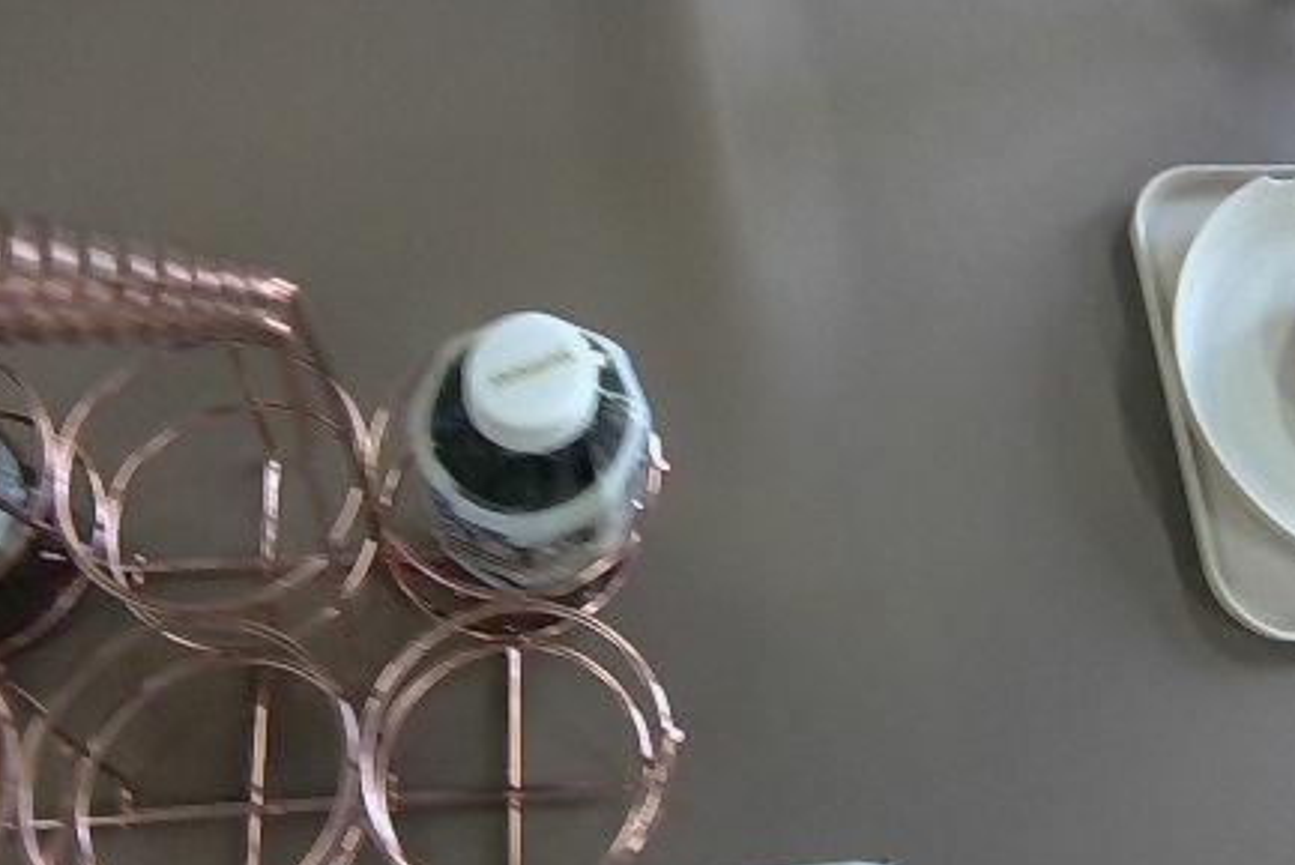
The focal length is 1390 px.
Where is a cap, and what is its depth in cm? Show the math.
Pixel: (533, 375)
Endpoints: (532, 312), (532, 453)
Span in the image = 453 - 312 = 141 px
Real span: about 4.1 cm
Depth = focal length * real span / span in the image = 1390 * 4.1 / 141 = 40.4 cm
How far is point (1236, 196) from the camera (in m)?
0.609
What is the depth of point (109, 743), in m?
0.471
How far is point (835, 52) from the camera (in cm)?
62.2
